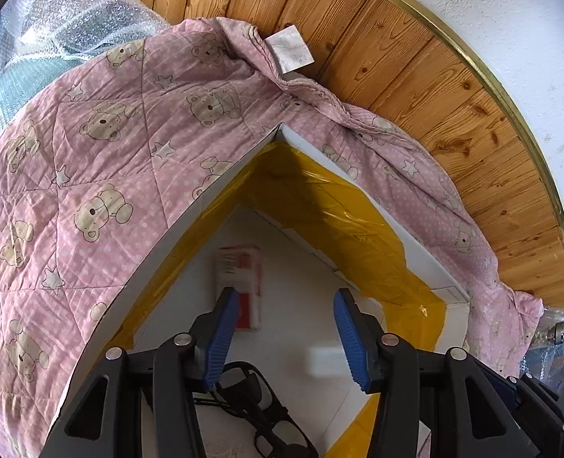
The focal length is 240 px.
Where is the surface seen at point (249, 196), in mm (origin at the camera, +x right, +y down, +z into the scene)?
(-31, -31, 226)

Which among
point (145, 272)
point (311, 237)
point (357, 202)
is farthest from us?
point (311, 237)

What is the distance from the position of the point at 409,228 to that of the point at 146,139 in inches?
14.31

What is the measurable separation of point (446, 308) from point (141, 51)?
0.467 meters

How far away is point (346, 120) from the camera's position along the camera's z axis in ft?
0.989

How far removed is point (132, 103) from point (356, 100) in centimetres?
30.7

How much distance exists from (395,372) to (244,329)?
0.166 meters

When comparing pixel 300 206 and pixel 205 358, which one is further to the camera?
pixel 300 206

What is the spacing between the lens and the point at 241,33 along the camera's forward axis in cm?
25.1

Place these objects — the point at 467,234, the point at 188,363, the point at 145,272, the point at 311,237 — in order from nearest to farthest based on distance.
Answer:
the point at 188,363 < the point at 145,272 < the point at 311,237 < the point at 467,234

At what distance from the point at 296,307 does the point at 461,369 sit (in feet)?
0.614

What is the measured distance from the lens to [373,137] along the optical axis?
322mm

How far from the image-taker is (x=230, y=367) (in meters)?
0.175

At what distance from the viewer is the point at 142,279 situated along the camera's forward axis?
104mm

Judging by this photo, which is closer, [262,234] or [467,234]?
[262,234]

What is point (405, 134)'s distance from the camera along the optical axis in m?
0.302

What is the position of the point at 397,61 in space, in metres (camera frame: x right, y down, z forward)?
(0.149, -0.219, 0.230)

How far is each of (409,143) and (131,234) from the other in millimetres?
371

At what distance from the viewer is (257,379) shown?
17.5 cm

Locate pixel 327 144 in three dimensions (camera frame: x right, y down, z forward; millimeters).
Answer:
(59, -109, 295)

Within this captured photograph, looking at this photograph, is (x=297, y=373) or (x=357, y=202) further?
(x=297, y=373)

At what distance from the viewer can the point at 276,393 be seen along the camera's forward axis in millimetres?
195

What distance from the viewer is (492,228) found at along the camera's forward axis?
34.0 centimetres
